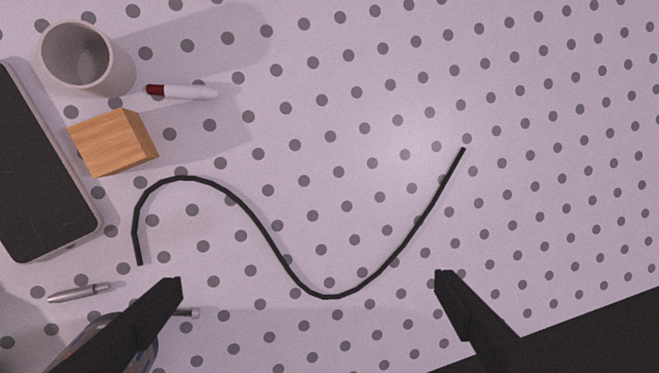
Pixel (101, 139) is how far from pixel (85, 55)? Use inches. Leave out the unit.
2.9
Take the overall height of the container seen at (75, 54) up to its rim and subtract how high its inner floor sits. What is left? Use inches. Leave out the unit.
1.8
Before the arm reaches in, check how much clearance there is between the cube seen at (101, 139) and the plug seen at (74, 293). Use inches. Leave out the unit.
3.5
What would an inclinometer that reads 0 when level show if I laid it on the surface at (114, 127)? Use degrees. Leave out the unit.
0
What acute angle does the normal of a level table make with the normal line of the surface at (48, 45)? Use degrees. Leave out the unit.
90
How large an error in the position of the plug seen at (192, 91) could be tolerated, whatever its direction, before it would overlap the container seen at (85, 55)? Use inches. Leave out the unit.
0.4
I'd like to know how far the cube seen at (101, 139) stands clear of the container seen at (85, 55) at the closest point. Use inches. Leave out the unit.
0.6
